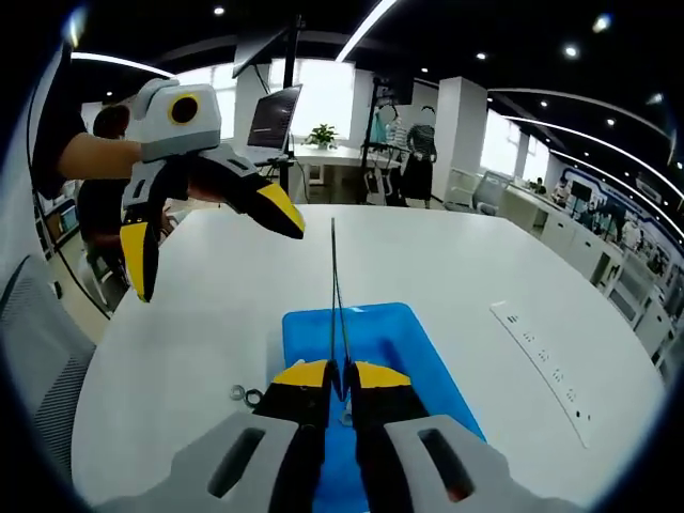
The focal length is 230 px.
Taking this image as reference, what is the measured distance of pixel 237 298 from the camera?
268 mm

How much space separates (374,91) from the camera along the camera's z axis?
140.9 cm

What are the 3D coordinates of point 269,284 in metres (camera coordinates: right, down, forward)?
(-0.102, 0.033, 0.301)

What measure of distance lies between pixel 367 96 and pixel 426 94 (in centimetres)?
131.7

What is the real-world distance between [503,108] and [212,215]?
5870 millimetres

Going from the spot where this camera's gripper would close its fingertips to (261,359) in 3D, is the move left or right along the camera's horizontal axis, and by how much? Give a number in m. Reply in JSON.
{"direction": "left", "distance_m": 0.086}

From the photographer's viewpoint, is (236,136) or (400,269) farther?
(236,136)

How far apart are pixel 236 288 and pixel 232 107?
4499 mm

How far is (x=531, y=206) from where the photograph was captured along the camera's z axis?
92.10 inches

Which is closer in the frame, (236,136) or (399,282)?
(399,282)

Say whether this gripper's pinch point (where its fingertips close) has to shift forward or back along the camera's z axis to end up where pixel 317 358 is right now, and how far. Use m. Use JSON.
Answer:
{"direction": "forward", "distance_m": 0.084}

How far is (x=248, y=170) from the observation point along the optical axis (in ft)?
0.52

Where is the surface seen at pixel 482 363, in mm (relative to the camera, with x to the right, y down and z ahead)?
(162, 120, 207)

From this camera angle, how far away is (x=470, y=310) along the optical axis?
0.29m

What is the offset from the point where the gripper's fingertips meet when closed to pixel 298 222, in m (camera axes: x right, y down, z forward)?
(-0.036, -0.089, 0.031)

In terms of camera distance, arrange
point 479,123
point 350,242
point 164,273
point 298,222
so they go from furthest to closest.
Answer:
1. point 479,123
2. point 350,242
3. point 164,273
4. point 298,222

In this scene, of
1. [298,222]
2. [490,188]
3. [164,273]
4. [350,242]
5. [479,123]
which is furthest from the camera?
[479,123]

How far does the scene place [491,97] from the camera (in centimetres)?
301.9

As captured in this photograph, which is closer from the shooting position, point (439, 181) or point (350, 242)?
point (350, 242)

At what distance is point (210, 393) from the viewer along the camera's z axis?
15.3cm

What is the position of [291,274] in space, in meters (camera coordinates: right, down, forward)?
(-0.077, 0.019, 0.326)

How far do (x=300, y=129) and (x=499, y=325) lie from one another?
14.019 ft

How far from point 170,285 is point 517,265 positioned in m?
0.70

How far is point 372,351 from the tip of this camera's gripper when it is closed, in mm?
104

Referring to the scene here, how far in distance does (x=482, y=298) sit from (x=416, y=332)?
20.0 cm

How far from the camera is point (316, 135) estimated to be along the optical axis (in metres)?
2.63

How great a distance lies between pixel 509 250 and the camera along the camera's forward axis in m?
0.50
